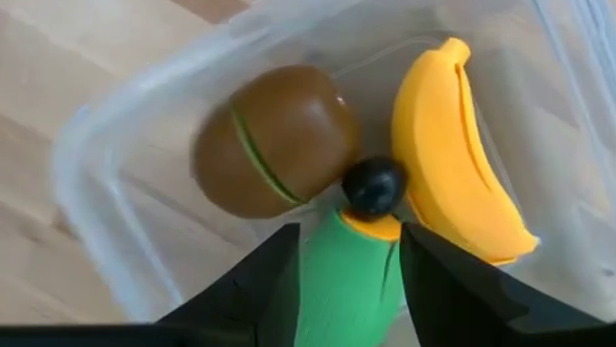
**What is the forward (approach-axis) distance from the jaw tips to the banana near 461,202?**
1.8 inches

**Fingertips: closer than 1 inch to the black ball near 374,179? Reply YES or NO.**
NO

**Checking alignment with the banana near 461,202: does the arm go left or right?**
right

